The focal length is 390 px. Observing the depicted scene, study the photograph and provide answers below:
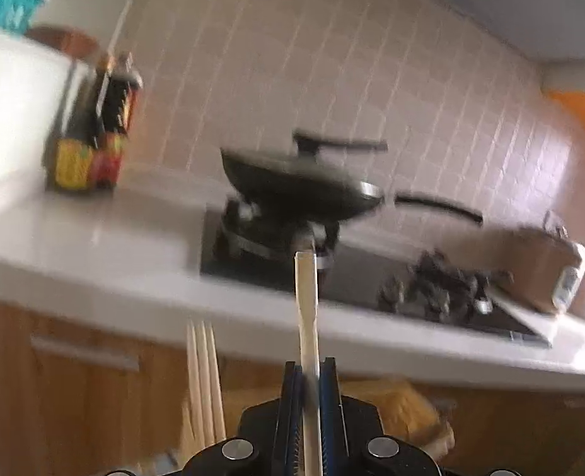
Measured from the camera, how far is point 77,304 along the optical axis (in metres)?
0.378

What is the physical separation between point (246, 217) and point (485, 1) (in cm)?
88.8

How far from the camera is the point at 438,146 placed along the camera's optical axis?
3.410 feet

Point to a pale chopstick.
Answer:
(313, 428)

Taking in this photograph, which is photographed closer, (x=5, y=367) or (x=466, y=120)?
(x=5, y=367)

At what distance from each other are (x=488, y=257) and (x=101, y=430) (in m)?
1.204

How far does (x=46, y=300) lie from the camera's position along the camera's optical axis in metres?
0.368

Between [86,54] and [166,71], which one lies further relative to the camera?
[166,71]

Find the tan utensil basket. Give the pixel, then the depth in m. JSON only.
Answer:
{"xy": [414, 410], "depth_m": 0.267}

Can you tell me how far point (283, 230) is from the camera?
0.702 meters

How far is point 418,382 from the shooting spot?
1.658ft

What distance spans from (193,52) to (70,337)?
2.407ft

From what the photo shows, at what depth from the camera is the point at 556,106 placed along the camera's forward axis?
107.6 centimetres

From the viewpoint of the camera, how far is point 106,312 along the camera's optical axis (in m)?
0.386

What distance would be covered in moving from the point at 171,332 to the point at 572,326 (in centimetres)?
116.6

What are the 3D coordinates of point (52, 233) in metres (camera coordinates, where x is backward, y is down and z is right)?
(-0.460, -0.014, -0.330)

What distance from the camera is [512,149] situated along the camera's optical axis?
108.9cm

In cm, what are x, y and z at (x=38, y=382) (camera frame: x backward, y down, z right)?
(-39.9, 17.7, -33.5)

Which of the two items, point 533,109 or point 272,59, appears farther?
point 533,109
